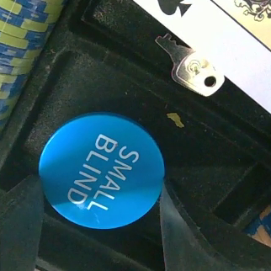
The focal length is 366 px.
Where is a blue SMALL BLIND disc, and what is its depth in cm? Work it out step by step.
Position in the image: (101, 157)
Opposite edges: (79, 225), (123, 118)
Apparent span = √((123 - 79)² + (225 - 118)²) = 116 px
Physical span ≈ 4.6 cm
Depth = focal length × physical span / apparent span = 366 × 4.6 / 116 = 14.5 cm
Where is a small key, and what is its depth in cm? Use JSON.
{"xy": [194, 72], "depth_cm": 14.3}
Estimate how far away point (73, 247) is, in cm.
15.8
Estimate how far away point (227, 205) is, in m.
0.164
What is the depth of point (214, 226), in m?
0.092
